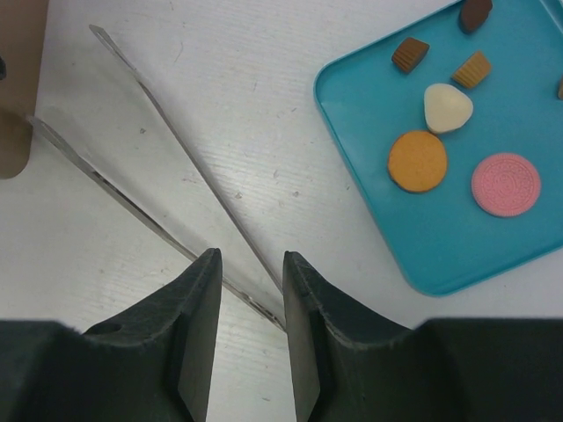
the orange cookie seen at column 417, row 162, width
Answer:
4.0 cm
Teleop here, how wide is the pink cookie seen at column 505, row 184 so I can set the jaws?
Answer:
4.5 cm
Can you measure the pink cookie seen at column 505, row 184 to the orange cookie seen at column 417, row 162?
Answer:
6.2 cm
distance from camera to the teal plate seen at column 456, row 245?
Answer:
26.9 cm
